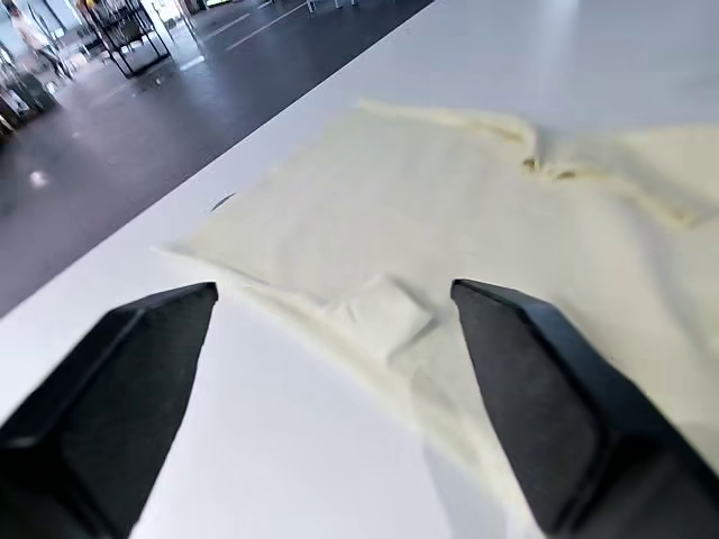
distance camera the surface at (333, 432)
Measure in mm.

Looks like 194 mm.

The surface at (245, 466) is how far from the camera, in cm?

About 19.8 cm.

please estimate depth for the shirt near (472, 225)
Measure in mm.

Depth: 273 mm.

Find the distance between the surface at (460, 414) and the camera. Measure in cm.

It's roughly 17.6 cm from the lens.

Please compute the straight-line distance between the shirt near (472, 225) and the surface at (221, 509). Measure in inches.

Close to 10.0 in.

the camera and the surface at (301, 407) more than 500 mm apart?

no

